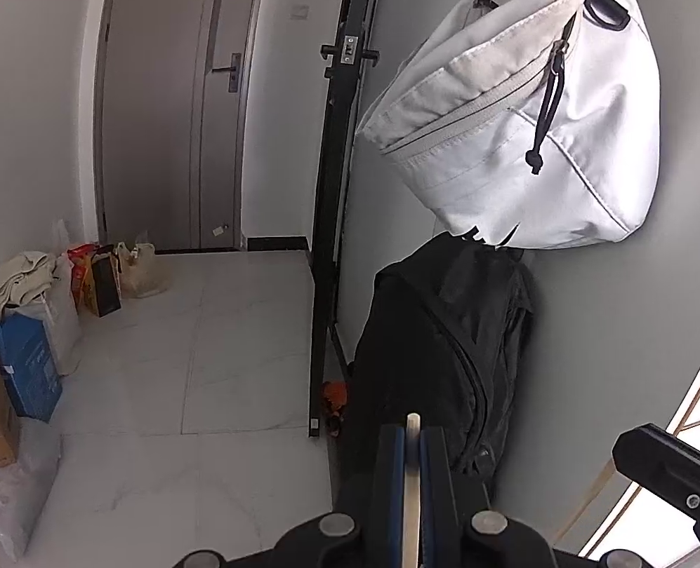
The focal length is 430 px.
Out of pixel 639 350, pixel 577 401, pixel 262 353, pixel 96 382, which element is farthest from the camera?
pixel 262 353

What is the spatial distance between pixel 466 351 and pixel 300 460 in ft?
2.72

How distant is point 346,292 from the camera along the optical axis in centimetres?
143.2

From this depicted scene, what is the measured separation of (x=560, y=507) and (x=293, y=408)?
97.8cm

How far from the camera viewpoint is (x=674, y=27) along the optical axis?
23.4cm

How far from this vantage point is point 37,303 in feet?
3.57

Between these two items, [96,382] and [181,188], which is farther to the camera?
[181,188]

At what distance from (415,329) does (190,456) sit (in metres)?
0.89

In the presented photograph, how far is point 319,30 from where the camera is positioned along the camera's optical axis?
6.462 feet

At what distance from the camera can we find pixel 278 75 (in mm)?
2053

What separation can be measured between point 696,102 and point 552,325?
27.1 cm

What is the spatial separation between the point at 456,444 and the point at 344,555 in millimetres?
373

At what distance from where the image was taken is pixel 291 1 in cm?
187.9

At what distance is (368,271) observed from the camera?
118.3 centimetres

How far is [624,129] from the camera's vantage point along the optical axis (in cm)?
24.1

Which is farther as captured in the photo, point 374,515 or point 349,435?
point 349,435

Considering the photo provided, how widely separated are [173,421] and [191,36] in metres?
1.85

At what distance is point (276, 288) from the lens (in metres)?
2.01

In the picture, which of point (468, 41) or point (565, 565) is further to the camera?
point (468, 41)

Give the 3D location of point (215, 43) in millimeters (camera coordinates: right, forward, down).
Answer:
(-722, 1918, -1248)

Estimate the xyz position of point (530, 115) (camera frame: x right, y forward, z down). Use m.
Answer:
(0.110, 0.244, -0.111)

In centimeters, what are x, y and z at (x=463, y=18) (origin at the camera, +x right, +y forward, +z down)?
(9.1, 32.6, -24.2)

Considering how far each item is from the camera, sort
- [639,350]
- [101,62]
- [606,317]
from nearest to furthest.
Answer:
[639,350] < [606,317] < [101,62]
